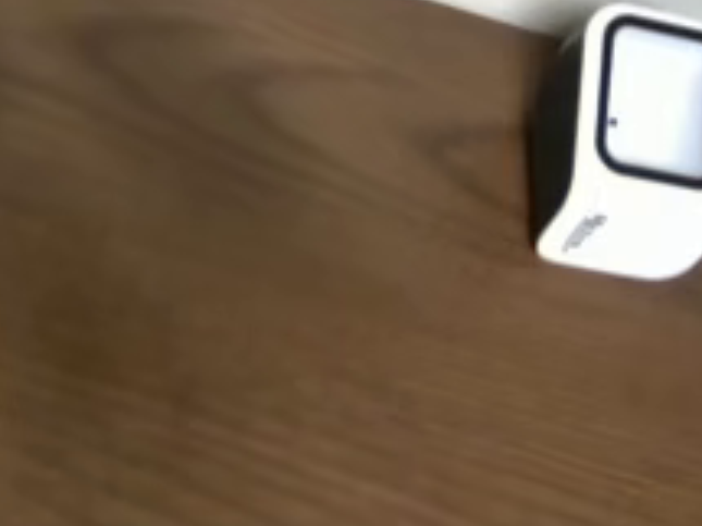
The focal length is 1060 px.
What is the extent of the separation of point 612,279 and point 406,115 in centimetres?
14.2

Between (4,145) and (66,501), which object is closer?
(66,501)

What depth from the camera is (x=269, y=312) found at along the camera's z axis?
524 mm

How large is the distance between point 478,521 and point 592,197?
166mm

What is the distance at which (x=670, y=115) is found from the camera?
1.843ft

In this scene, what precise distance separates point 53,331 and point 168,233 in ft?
0.25

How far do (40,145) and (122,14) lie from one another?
97 millimetres

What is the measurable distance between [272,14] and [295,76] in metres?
0.04

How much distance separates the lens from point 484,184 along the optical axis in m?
0.60

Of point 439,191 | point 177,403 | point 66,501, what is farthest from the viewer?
point 439,191

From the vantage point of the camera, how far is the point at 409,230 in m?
0.57

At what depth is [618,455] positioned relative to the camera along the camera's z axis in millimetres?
556

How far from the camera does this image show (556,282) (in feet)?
1.93

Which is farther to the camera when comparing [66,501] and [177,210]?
[177,210]

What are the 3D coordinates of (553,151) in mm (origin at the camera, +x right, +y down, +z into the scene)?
(105, -60, 583)

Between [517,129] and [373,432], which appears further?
[517,129]

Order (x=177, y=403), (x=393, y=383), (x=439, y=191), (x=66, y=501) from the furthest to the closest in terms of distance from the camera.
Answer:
(x=439, y=191) > (x=393, y=383) > (x=177, y=403) > (x=66, y=501)

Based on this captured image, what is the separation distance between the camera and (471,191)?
596mm

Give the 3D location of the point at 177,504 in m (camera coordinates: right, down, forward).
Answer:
(-0.077, 0.106, 0.471)

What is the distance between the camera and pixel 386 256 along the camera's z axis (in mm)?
560

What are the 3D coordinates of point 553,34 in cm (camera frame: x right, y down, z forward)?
(12.2, -14.1, 66.7)

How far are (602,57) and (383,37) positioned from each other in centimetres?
12.9

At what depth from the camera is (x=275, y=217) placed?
54.8 cm
